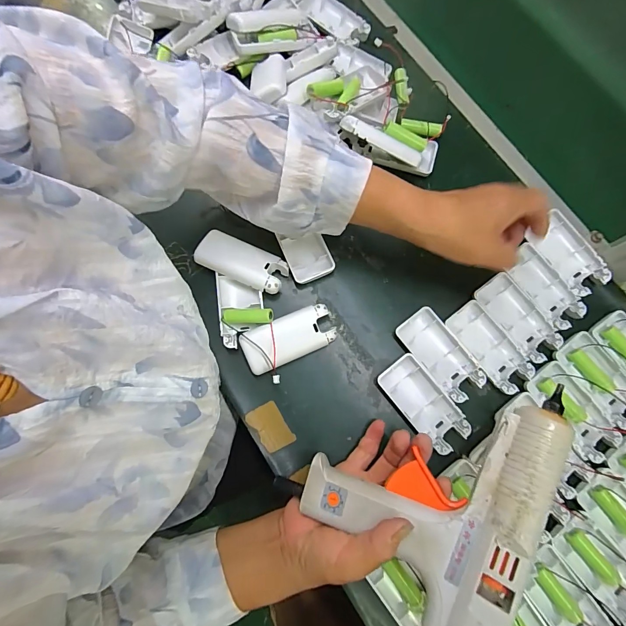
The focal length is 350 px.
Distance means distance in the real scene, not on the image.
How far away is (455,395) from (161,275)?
0.946ft

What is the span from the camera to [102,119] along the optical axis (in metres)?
0.207

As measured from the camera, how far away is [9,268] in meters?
0.178

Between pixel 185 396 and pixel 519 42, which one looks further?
pixel 519 42

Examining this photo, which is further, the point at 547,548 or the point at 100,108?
the point at 547,548

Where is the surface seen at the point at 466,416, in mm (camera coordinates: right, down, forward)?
(148, 100, 339)

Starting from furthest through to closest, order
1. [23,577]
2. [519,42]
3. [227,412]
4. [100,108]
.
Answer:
[519,42], [227,412], [100,108], [23,577]

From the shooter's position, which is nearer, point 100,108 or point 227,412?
point 100,108

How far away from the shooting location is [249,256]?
36.9 centimetres

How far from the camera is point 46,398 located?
0.190 metres

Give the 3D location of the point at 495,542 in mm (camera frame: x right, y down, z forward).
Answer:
(124, 155, 237)

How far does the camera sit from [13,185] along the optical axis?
0.532 ft

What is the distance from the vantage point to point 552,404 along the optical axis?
0.261 meters

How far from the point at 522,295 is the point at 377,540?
27.7 cm

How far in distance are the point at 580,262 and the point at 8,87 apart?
19.08 inches

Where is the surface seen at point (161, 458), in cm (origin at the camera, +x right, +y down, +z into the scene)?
(-10.6, 10.2, 24.8)

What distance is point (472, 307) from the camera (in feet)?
1.204

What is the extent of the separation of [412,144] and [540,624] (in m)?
0.468

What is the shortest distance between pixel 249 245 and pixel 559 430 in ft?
1.033

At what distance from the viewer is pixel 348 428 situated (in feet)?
1.135

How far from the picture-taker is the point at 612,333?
359 mm

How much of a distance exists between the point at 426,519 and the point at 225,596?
17.5 cm

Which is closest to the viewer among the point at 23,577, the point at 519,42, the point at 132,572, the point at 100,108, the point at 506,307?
the point at 23,577
